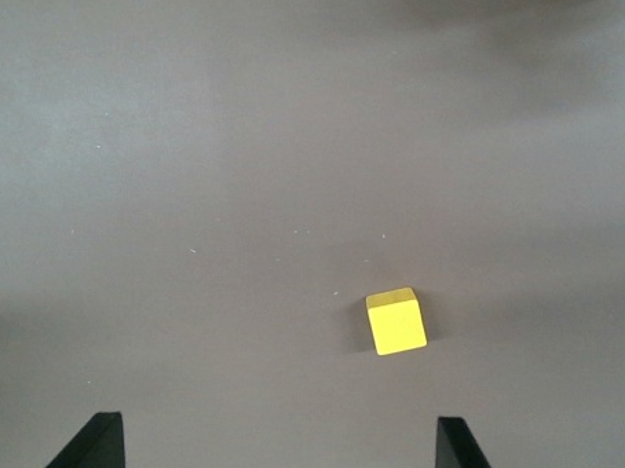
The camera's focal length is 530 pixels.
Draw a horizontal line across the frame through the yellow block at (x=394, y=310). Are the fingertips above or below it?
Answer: below
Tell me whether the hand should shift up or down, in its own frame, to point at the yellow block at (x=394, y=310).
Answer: down
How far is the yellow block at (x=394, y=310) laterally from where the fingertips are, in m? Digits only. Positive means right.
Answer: 0.086
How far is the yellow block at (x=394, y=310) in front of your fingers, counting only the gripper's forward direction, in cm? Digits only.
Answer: 34.7
